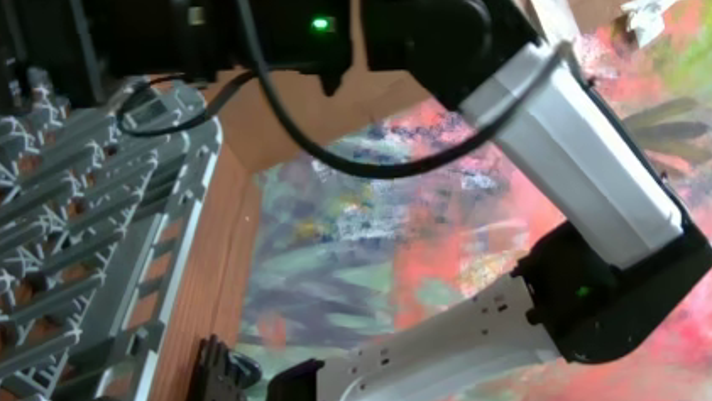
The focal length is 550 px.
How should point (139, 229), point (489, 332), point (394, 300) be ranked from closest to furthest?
point (489, 332) < point (139, 229) < point (394, 300)

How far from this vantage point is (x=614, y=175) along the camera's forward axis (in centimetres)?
32.5

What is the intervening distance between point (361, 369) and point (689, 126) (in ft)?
2.777

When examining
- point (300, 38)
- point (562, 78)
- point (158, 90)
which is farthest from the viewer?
point (158, 90)

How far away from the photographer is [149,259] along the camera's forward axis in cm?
48.4

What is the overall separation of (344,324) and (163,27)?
1.007m

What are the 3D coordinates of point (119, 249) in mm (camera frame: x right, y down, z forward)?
(-207, 44, 495)

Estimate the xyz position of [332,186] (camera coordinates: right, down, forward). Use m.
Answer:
(-0.041, -0.023, 1.014)

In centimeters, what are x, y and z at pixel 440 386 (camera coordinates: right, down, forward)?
(6.8, 14.9, 42.7)

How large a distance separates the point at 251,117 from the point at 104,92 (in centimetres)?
67.8

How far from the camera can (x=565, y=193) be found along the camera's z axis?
33.1 cm

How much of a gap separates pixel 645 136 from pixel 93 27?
984 millimetres

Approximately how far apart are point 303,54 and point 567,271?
0.252 metres

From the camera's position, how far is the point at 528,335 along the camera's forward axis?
40.0 centimetres

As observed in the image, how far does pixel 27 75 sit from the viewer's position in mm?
221

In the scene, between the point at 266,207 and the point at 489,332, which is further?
the point at 266,207

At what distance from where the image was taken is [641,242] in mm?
349

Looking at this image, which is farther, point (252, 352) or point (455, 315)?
point (252, 352)

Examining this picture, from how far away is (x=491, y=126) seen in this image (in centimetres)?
29.4

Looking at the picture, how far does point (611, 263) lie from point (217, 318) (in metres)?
0.472

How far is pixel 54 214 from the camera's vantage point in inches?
18.72

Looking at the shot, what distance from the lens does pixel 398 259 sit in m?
1.104

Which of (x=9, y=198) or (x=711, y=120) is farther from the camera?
(x=711, y=120)
